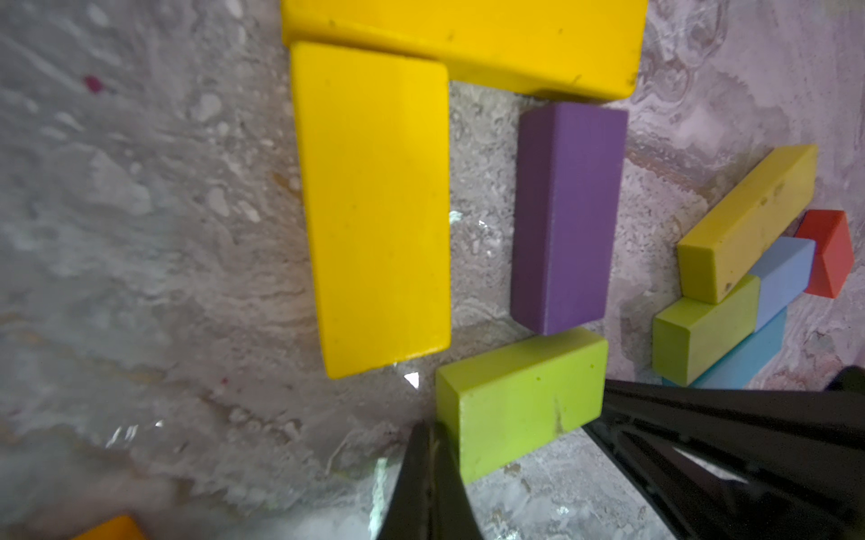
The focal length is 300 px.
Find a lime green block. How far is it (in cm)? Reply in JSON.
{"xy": [515, 396], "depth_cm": 9.0}
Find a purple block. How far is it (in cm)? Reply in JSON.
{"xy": [572, 136], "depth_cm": 7.9}
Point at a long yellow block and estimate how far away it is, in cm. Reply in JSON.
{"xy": [371, 100], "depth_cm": 5.7}
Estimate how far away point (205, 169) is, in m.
0.06
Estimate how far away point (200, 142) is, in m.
0.06
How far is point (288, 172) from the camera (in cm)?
6.7
